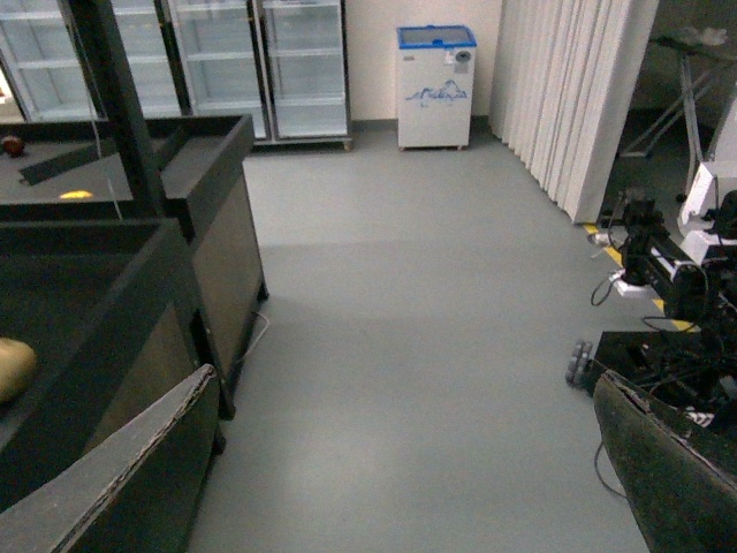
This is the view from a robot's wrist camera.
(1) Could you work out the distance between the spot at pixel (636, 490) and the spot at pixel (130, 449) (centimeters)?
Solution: Approximately 9.0 centimeters.
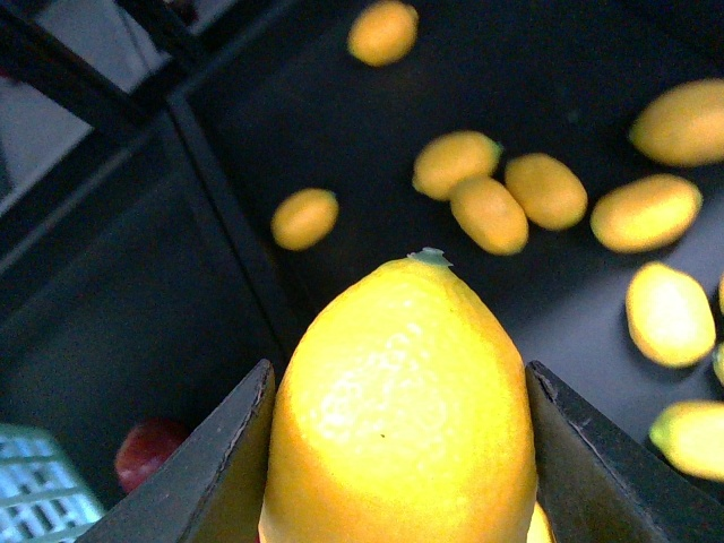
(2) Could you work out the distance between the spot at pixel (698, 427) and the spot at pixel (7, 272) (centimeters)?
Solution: Approximately 87.2 centimeters.
